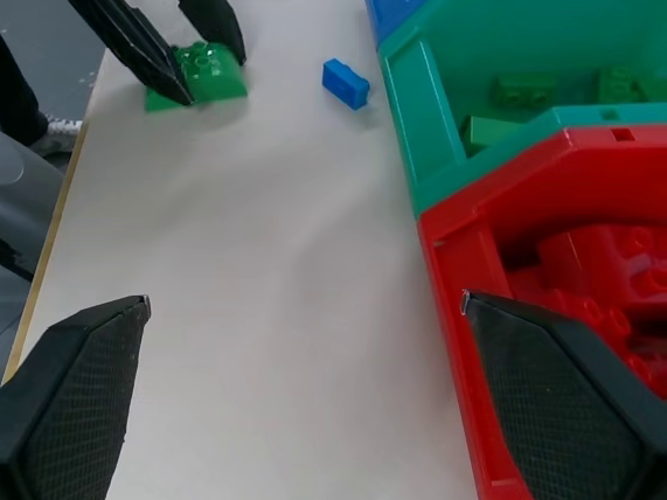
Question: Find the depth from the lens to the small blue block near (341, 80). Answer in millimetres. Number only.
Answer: 272

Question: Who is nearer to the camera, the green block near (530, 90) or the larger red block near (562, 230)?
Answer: larger red block

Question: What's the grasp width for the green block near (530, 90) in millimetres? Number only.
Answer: 19

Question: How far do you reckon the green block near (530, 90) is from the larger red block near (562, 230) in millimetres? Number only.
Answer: 116

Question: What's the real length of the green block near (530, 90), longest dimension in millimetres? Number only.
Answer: 35

